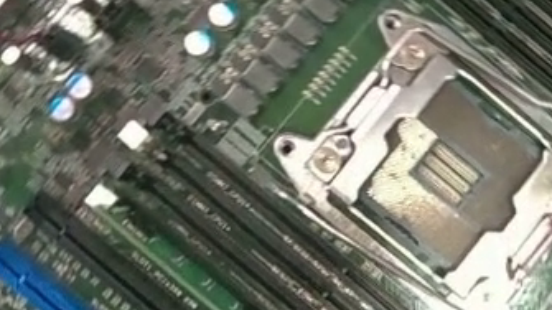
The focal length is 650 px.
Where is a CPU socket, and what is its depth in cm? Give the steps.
Position in the image: (447, 160)
Edge pixels: (386, 252), (518, 75)
Apparent span = sqrt((518 - 386)^2 + (252 - 75)^2) = 221 px
Physical span ≈ 7.5 cm
Distance = focal length * physical span / apparent span = 650 * 7.5 / 221 = 22.1 cm
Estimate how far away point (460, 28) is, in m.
0.223
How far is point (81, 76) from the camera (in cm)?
21.2
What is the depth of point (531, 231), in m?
0.216
